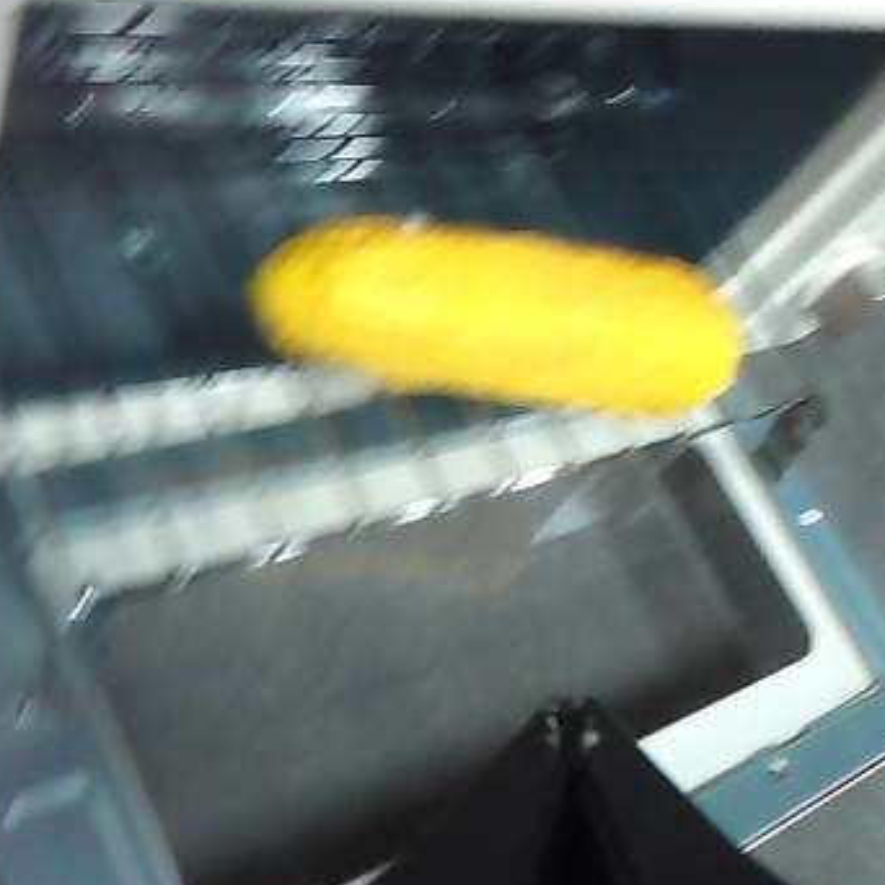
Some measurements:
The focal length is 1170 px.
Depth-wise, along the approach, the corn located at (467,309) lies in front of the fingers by 19.1 centimeters.
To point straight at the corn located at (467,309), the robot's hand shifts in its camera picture up.
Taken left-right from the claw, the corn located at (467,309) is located 2.7 centimeters left.
